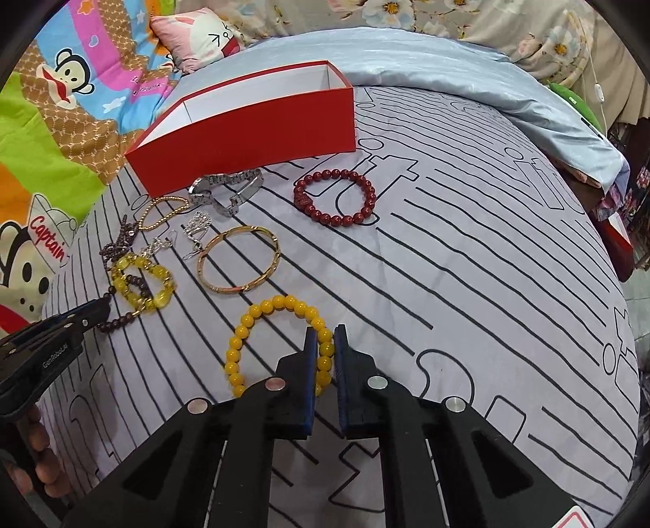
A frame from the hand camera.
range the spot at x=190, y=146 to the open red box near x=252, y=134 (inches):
2.4
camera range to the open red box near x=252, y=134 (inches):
7.5
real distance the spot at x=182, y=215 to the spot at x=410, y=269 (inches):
7.8
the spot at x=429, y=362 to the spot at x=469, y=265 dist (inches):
2.7
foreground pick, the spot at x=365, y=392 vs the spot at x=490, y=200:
spot at x=365, y=392
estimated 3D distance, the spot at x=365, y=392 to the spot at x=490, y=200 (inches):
7.4
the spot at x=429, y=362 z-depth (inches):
4.6
